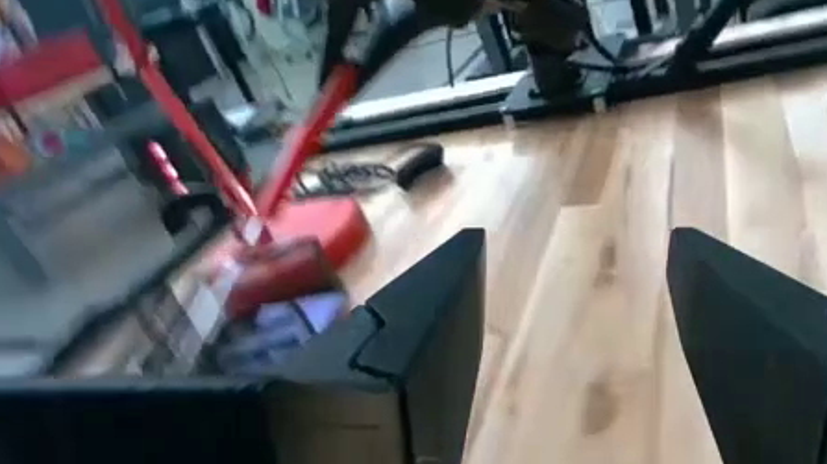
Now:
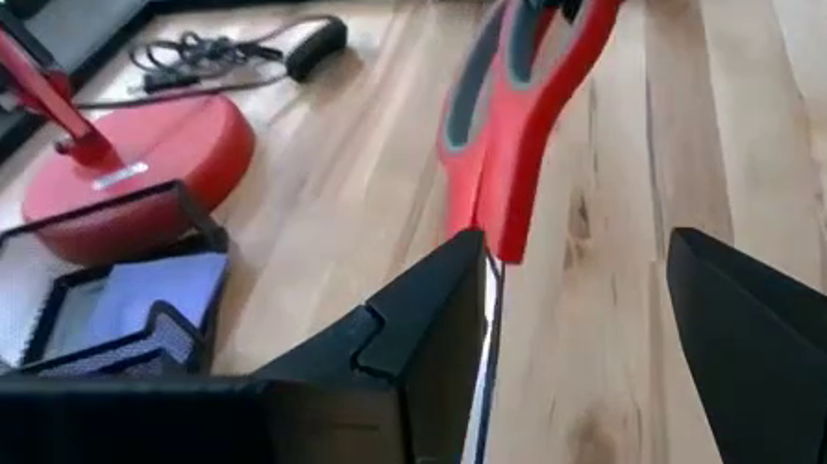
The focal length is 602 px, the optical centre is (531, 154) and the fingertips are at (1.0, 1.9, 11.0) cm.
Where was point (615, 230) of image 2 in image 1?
[636, 262]
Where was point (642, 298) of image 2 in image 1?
[651, 306]
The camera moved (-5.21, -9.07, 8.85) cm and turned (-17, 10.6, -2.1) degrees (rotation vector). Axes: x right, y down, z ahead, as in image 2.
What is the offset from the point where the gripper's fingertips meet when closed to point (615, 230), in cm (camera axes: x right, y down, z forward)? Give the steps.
In image 1: (636, 262)
Lens distortion: small
Without the rotation = (636, 262) rotated by (17, -10.6, 2.1) degrees = (522, 83)
Shift in y = 83 - 230 = -147 px
Pixels from centre = 83 - 154 = -71 px
Depth = (focal length * move down - pixels from centre * move ahead) / shift = (602 * (-9.07) - (-71) * 8.85) / (-147) = (-5460.14 - (-628.35)) / (-147) = -4831.79 / (-147) = 32.9 cm
Right of the camera = (x - centre x) * depth / focal length = (615 - 531) * 32.9 / 602 = 4.6 cm
Down from the camera = (y - centre y) * depth / focal length = (230 - 154) * 32.9 / 602 = 4.2 cm
Offset = (right, down, depth) - fingertips = (4.6, 4.2, 32.9) - (1.0, 1.9, 11.0) = (3.6, 2.3, 21.9) cm
Would closing now pinch that exact spot? no
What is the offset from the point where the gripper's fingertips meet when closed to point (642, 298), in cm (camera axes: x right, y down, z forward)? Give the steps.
In image 1: (651, 306)
Lens distortion: small
Without the rotation = (651, 306) rotated by (17, -10.6, 2.1) degrees = (533, 125)
Shift in y = 125 - 298 = -173 px
Pixels from centre = 125 - 154 = -29 px
Depth = (focal length * move down - pixels from centre * move ahead) / shift = (602 * (-9.07) - (-29) * 8.85) / (-173) = (-5460.14 - (-256.65)) / (-173) = -5203.49 / (-173) = 30.1 cm
Right of the camera = (x - centre x) * depth / focal length = (642 - 531) * 30.1 / 602 = 5.6 cm
Down from the camera = (y - centre y) * depth / focal length = (298 - 154) * 30.1 / 602 = 7.2 cm
Offset = (right, down, depth) - fingertips = (5.6, 7.2, 30.1) - (1.0, 1.9, 11.0) = (4.6, 5.3, 19.1) cm
Would closing now pinch that exact spot? no
